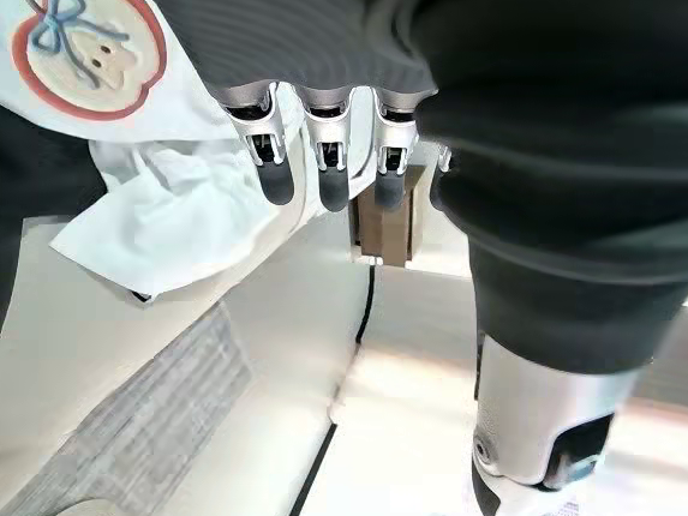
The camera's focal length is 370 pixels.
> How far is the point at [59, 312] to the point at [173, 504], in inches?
40.8 inches
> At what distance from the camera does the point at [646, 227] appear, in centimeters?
4.7 centimeters
